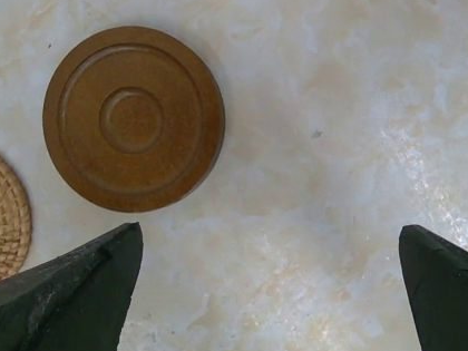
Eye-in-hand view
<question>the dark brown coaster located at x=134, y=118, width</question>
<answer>10.9 centimetres</answer>
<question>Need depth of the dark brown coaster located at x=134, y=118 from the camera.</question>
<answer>25.9 centimetres</answer>
